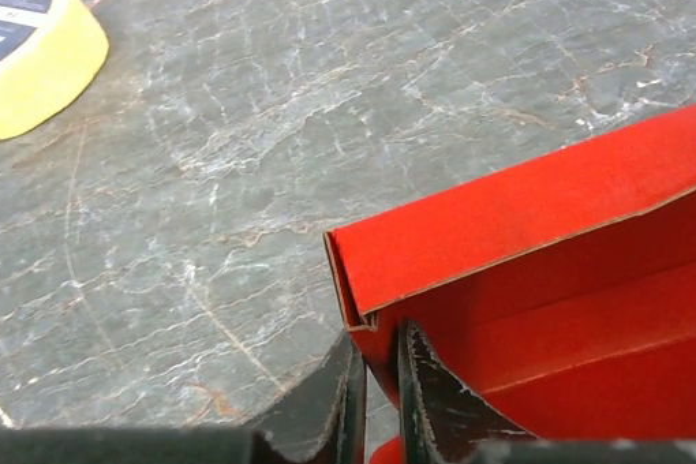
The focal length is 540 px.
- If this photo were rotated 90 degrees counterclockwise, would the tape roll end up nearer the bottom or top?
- bottom
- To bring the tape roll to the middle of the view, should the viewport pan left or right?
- left
